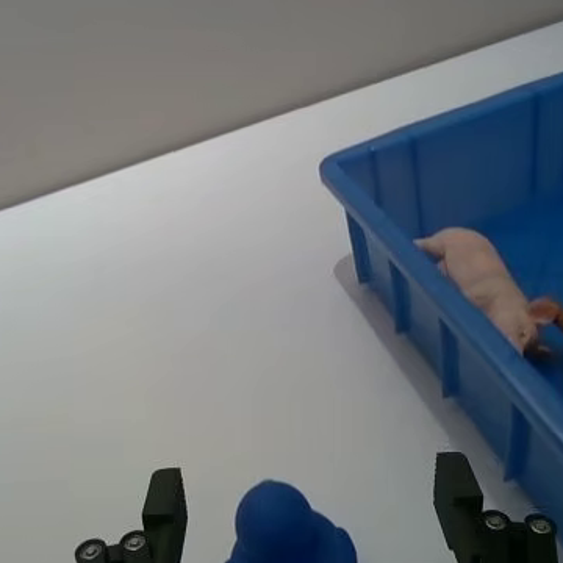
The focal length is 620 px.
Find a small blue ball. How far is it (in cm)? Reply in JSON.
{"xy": [288, 549], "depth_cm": 18.8}
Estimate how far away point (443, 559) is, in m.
0.220
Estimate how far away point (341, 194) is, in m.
0.277
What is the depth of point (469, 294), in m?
0.272
